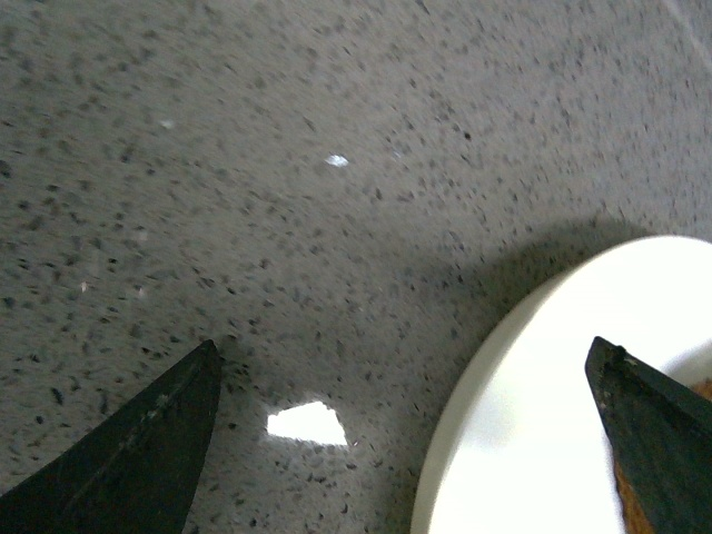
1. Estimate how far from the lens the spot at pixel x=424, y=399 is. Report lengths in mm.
125 millimetres
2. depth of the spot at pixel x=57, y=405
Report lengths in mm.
91 millimetres
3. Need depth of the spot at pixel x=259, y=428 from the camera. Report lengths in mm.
107 millimetres
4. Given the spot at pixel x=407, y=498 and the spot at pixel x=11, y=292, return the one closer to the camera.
the spot at pixel x=11, y=292
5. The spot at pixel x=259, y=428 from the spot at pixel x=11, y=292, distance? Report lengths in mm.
60 millimetres
